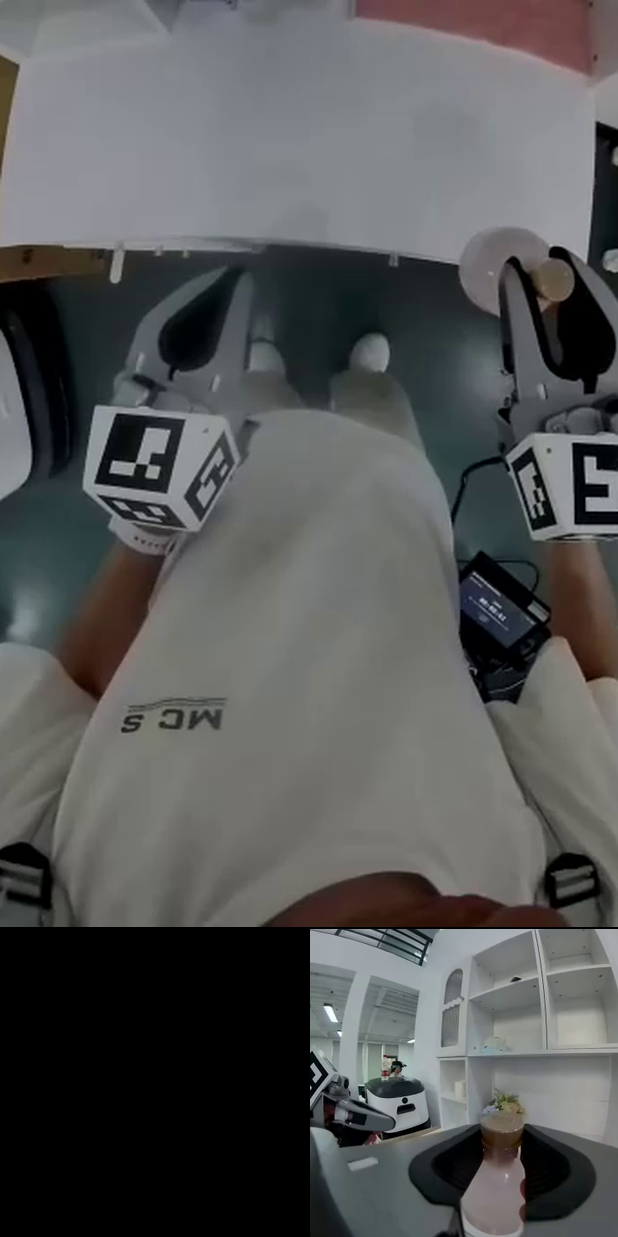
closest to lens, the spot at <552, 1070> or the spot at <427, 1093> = the spot at <552, 1070>
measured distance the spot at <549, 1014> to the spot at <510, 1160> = 45.2 centimetres
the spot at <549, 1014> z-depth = 32.2 centimetres
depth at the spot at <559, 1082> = 51.3 centimetres
